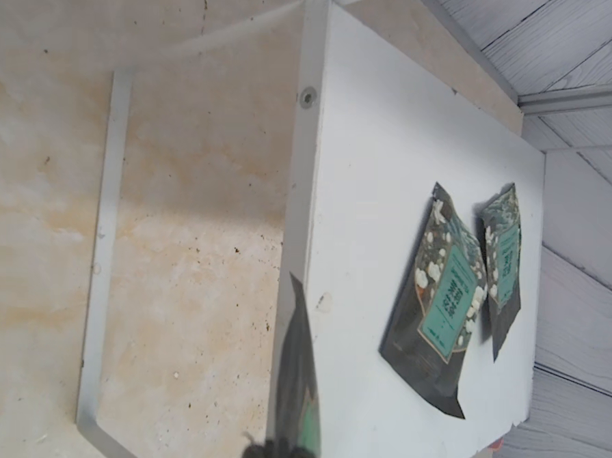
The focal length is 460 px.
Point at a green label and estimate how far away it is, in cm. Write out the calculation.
Position in the image: (440, 326)
Endpoints: (433, 347), (466, 260)
Apparent span = sqrt((466 - 433)**2 + (347 - 260)**2) = 93 px
True span ~ 4.5 cm
Distance = focal length * true span / apparent span = 460 * 4.5 / 93 = 22.3 cm
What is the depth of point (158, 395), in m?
0.307
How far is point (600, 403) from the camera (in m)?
0.719
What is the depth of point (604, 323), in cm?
73.3
